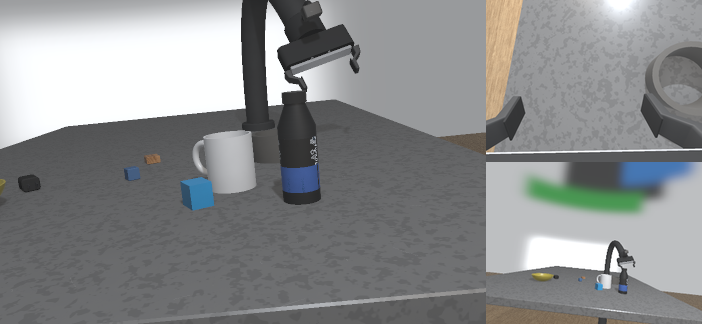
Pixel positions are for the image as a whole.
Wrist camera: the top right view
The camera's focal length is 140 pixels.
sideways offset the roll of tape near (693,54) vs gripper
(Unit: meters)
Right 0.16 m.
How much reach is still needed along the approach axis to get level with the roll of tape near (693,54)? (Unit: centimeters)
9 cm.
